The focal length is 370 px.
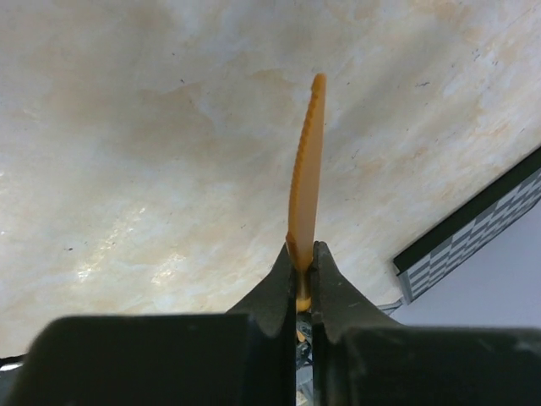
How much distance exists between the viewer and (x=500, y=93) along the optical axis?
0.246 meters

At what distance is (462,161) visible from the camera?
313mm

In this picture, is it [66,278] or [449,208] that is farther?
[449,208]

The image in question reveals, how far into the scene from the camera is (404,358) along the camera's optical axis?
0.030 m

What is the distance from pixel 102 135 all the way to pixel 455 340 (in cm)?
11.8

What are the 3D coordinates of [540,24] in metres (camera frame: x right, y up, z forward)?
(0.163, 0.109, 0.204)

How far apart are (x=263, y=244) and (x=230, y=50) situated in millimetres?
137

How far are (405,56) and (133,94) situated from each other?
0.120 m

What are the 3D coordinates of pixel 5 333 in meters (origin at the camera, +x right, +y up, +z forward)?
(-0.116, -0.057, 0.171)

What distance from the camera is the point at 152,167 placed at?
140mm

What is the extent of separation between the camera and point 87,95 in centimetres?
10.9

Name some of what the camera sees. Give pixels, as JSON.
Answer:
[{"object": "knife", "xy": [307, 169]}]

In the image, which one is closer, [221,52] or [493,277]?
[221,52]

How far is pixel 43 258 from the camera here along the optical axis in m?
0.148

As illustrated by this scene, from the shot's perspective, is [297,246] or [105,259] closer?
[297,246]

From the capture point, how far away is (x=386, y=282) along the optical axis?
0.534 metres

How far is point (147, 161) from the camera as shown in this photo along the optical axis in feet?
0.449

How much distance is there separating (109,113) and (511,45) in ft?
0.736
